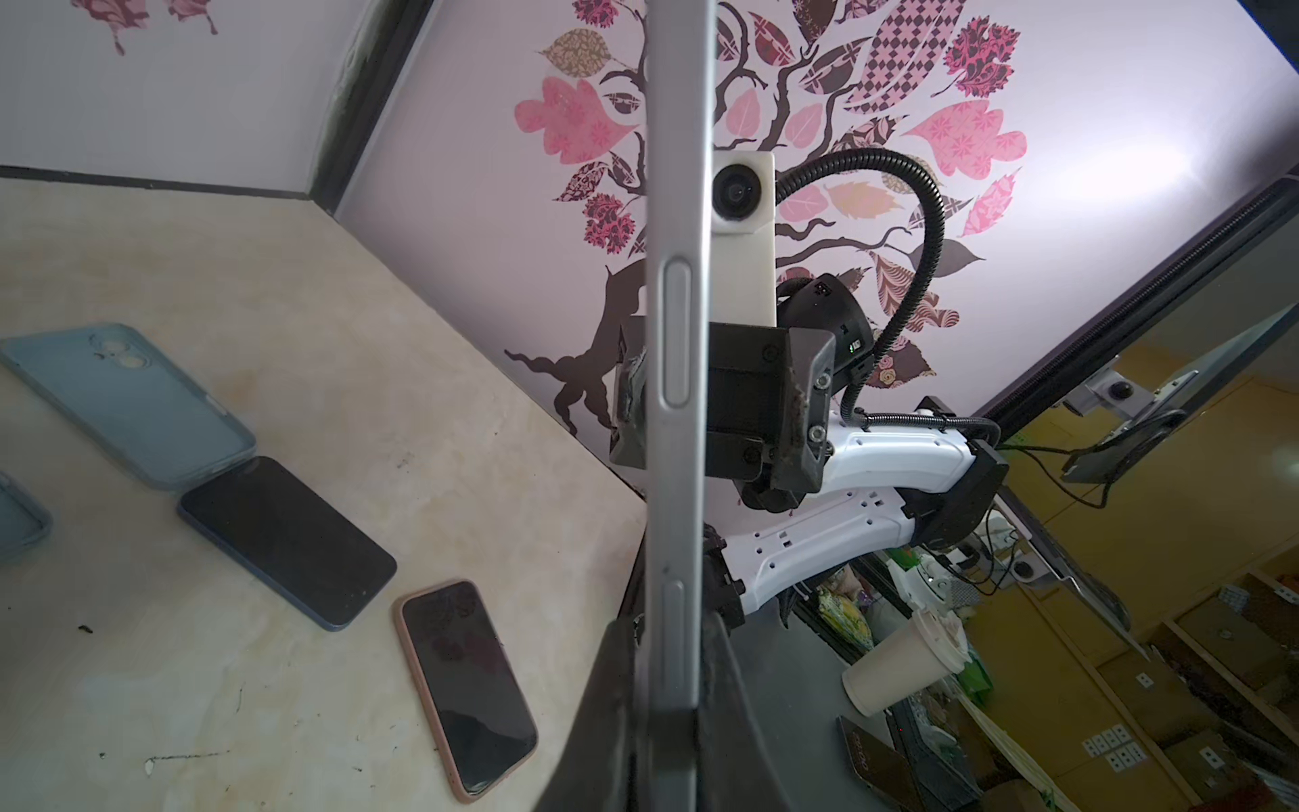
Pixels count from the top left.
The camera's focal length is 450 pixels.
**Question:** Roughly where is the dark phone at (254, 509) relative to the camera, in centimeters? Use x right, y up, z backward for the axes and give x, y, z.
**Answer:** -31.4, -8.9, -35.6

